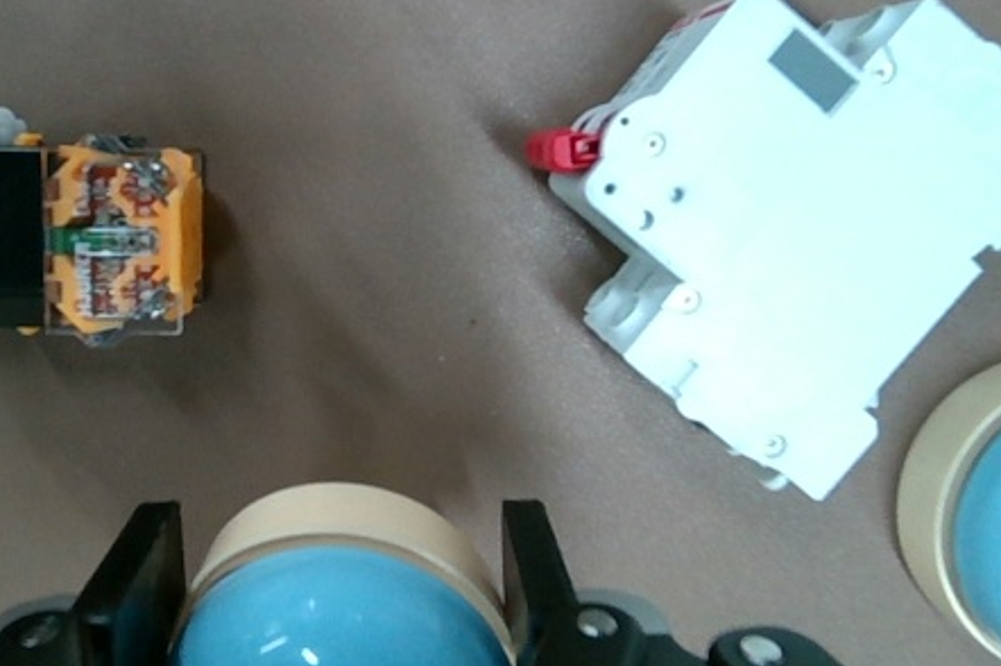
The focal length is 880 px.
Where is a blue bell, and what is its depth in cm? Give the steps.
Pixel: (329, 637)
Opposite edges: (184, 621), (506, 621)
Span in the image = 506 - 184 = 322 px
True span ~ 5.0 cm
Distance = focal length * true span / span in the image = 880 * 5.0 / 322 = 13.7 cm
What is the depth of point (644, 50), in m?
0.17
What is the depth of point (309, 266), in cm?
17.7
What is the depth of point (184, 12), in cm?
17.3
